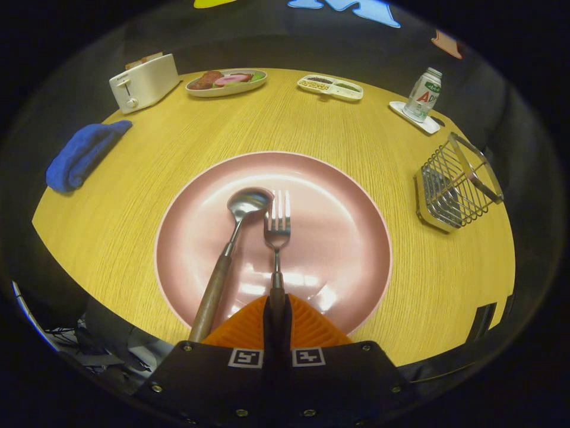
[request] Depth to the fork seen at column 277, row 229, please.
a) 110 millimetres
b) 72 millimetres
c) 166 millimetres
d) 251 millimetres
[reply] c)
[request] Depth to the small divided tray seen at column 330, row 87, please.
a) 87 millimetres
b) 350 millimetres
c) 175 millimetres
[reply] b)
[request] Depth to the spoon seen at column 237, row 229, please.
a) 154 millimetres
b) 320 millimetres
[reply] a)
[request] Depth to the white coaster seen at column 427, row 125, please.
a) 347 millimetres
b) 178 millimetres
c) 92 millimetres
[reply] a)
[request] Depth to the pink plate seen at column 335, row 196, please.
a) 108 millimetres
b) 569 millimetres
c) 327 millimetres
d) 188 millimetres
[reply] d)
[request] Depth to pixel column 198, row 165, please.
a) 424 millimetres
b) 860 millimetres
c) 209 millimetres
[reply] c)
